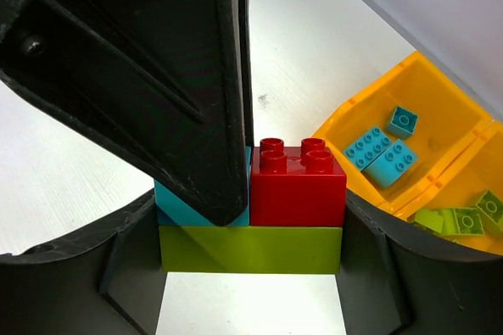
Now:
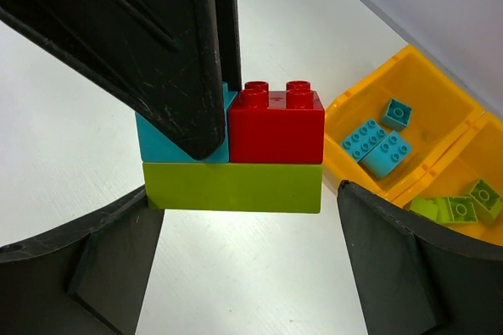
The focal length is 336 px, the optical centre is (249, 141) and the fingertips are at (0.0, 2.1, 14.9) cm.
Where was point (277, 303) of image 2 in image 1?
[273, 314]
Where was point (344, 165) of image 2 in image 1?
[348, 176]
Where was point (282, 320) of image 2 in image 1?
[277, 331]
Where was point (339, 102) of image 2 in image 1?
[343, 109]
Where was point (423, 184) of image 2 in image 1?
[428, 196]
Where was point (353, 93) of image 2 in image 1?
[357, 101]
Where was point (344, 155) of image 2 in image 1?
[348, 164]
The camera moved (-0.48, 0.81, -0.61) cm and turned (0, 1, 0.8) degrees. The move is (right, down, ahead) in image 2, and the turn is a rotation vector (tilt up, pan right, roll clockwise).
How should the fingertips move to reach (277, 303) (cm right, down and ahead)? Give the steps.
Match in image 1: (273, 314)
Lens distortion: small, but the point shifts too little to triangulate reliably
Depth by eye ~ 34.5 cm
Right of the camera ~ 2.9 cm
Down from the camera ~ 16.8 cm
From the fingertips = (right, down, depth) - fingertips = (2.9, 16.8, 34.5) - (0.0, 2.1, 14.9) = (2.9, 14.7, 19.6) cm
Between the fingers? no
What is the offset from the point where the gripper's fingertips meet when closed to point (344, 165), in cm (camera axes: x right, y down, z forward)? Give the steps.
Match in image 1: (348, 176)
Lens distortion: small
Without the rotation = (348, 176) rotated by (0, -1, -0.8) degrees = (342, 174)
Shift in y = 174 - 165 = 9 px, too small to triangulate
Depth by eye ~ 37.7 cm
Right of the camera = (x - centre x) * depth / focal length = (344 - 249) * 37.7 / 336 = 10.7 cm
Down from the camera = (y - centre y) * depth / focal length = (165 - 141) * 37.7 / 336 = 2.7 cm
From the fingertips = (right, down, depth) - fingertips = (10.7, 2.7, 37.7) - (0.0, 2.1, 14.9) = (10.7, 0.6, 22.8) cm
Between the fingers? no
